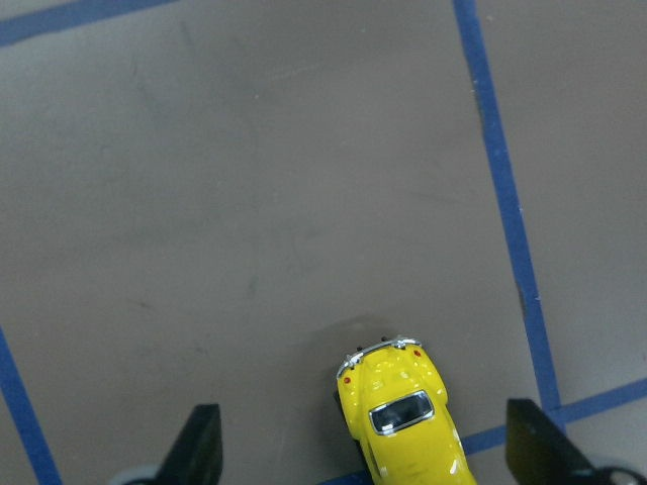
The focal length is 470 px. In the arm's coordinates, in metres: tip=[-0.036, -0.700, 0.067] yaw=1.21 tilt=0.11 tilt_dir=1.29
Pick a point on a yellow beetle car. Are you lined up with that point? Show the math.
Yellow beetle car: pixel (391, 391)
Where the gripper would land: (341, 366)
Offset right in the picture ~ 0.020 m
Offset up in the picture ~ -0.007 m
Picture right, in the arm's axes = (cos(yaw), sin(yaw)) = (cos(1.21), sin(1.21)) = (0.353, 0.936)
Picture up, in the arm's axes = (-sin(yaw), cos(yaw)) = (-0.936, 0.353)
Move = offset right * picture right + offset up * picture up = 0.020 * (0.353, 0.936) + (-0.007) * (-0.936, 0.353) = (0.014, 0.016) m
New position = tip + move = (-0.036, -0.700) + (0.014, 0.016) = (-0.022, -0.684) m
Distance to move = sqrt(0.014**2 + 0.016**2) = 0.021 m
Lined up (within 0.02 m)? 0.021 >= 0.02, so no
